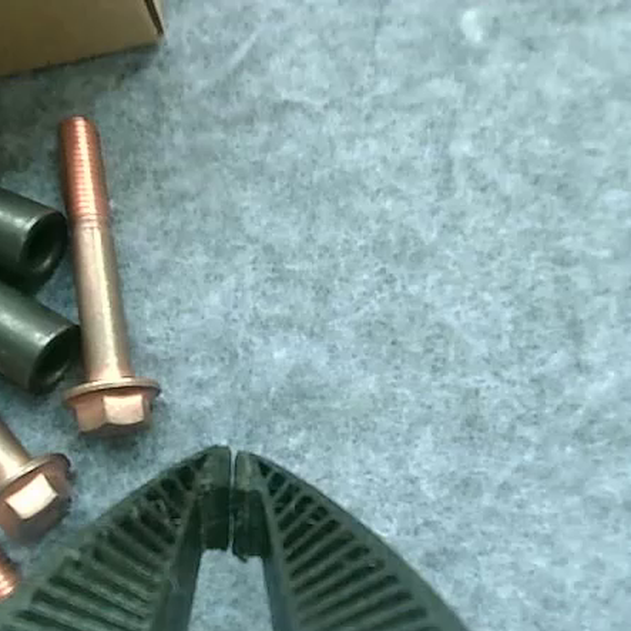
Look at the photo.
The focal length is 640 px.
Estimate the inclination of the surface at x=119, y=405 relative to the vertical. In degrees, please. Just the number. 70
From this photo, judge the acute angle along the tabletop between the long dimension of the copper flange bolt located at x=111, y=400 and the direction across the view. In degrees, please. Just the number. 73
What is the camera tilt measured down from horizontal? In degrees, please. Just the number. 79
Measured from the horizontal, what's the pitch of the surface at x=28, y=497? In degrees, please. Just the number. 12
